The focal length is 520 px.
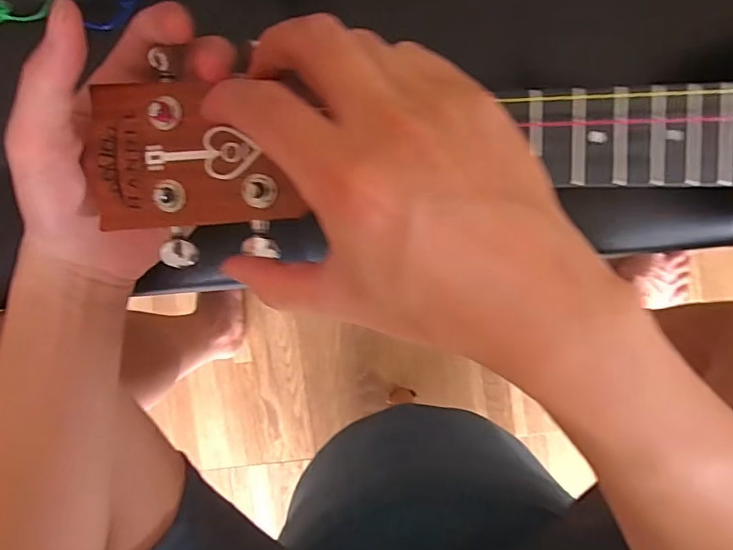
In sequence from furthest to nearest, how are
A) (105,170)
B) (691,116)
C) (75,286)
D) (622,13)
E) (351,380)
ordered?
(351,380) > (622,13) > (691,116) > (75,286) > (105,170)

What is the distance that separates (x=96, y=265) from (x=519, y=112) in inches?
9.46

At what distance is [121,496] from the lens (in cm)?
31.0

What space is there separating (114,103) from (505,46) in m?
0.316

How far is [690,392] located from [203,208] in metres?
0.199

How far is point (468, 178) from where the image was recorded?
164mm

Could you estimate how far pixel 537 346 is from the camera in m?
0.174

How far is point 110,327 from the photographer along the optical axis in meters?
0.273

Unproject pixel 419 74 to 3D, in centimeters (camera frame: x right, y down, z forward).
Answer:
(1.7, -6.8, 17.4)

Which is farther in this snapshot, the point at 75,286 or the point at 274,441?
the point at 274,441

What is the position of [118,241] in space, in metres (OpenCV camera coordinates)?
(-0.124, -0.017, 0.249)

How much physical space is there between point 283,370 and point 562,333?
0.701 meters

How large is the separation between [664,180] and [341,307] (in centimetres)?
19.6

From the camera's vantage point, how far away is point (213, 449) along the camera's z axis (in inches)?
33.20

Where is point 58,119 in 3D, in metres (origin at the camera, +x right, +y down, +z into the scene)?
(-0.123, -0.062, 0.196)

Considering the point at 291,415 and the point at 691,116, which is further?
the point at 291,415

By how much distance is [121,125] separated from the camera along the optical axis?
0.692 ft

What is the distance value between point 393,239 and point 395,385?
0.698m

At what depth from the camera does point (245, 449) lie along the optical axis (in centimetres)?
84.5

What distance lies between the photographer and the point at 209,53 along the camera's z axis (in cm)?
19.6

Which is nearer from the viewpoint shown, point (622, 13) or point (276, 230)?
point (276, 230)

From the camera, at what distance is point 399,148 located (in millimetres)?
155

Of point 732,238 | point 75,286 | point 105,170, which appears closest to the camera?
point 105,170
